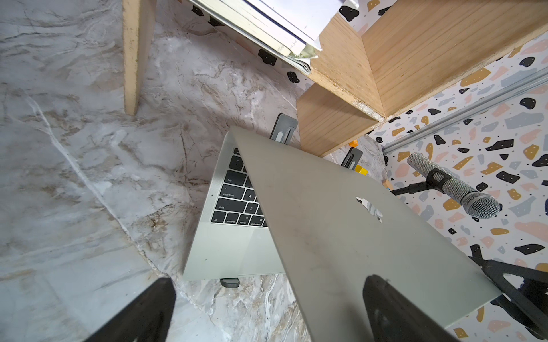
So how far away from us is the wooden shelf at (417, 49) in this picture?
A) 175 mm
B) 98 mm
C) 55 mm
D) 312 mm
D
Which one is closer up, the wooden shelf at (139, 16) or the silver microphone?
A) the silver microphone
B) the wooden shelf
B
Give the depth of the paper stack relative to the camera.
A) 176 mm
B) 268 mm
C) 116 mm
A
